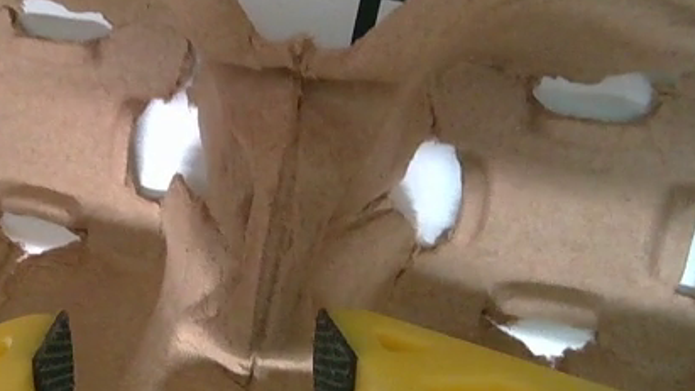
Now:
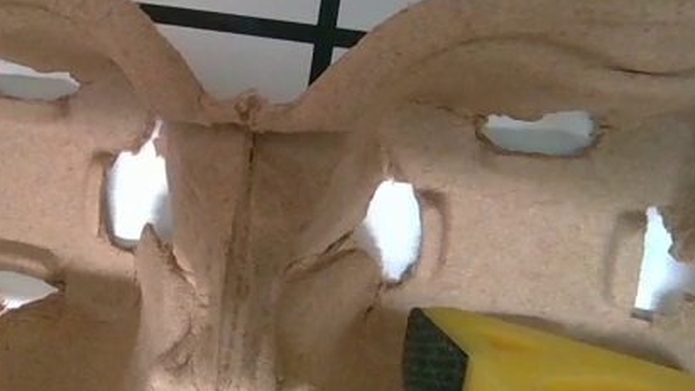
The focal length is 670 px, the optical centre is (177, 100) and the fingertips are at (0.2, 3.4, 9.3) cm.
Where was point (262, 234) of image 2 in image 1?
[309, 185]
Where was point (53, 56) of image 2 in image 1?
out of view
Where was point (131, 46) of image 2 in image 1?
out of view
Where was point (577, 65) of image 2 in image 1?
[662, 20]
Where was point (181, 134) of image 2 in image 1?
[225, 78]
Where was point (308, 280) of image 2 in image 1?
[345, 238]
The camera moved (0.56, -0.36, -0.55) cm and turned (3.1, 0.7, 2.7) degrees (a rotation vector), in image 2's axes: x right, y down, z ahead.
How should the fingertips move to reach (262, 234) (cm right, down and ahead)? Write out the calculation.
In image 1: (309, 185)
Lens distortion: small
Without the rotation = (309, 185) rotated by (-3.1, -0.7, -2.7) degrees = (306, 216)
Shift in x = 306 - 262 = 44 px
Pixels from centre = 306 - 177 = 129 px
Depth = (focal length · move right - pixels from centre · move ahead) / shift = (670 · 0.56 - 129 · (-0.55)) / 44 = (375.2 - (-70.95)) / 44 = 446.15 / 44 = 10.1 cm
Right of the camera = (x - centre x) · depth / focal length = (262 - 177) · 10.1 / 670 = 1.3 cm
Down from the camera = (y - centre y) · depth / focal length = (234 - 100) · 10.1 / 670 = 2.0 cm
Offset = (right, down, depth) - fingertips = (1.3, 2.0, 10.1) - (0.2, 3.4, 9.3) = (1.1, -1.4, 0.8) cm
Would the fingertips close on that exact spot? maybe
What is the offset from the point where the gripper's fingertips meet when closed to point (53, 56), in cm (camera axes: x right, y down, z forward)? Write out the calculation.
In image 1: out of view, so can't triangulate
Depth by eye ≈ 13.2 cm
Right of the camera = (x - centre x) · depth / focal length = (53 - 177) · 13.2 / 670 = -2.4 cm
Down from the camera = (y - centre y) · depth / focal length = (56 - 100) · 13.2 / 670 = -0.9 cm
Offset = (right, down, depth) - fingertips = (-2.4, -0.9, 13.2) - (0.2, 3.4, 9.3) = (-2.6, -4.3, 3.9) cm
Would the fingertips close on that exact spot? no
